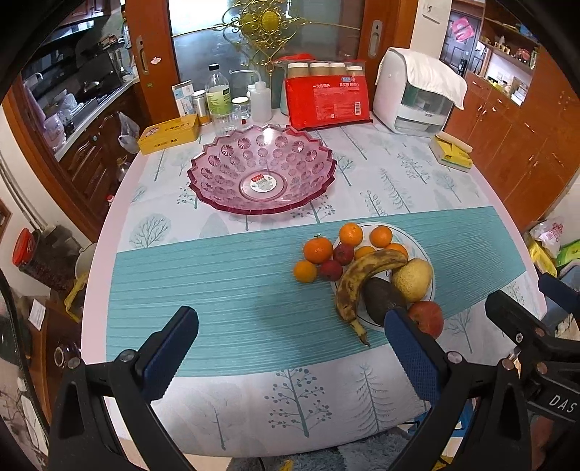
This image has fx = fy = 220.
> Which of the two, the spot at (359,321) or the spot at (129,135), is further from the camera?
The spot at (129,135).
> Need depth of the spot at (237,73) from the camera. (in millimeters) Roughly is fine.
516 millimeters.
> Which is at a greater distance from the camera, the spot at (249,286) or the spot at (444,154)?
The spot at (444,154).
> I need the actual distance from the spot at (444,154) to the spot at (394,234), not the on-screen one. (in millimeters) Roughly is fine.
388 millimeters.
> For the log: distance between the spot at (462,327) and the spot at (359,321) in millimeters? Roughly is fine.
210 millimeters.
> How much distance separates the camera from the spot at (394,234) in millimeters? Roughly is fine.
394 millimeters.
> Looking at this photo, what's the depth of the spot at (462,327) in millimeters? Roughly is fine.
293 millimeters.
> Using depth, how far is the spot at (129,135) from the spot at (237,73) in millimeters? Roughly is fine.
1368 millimeters.
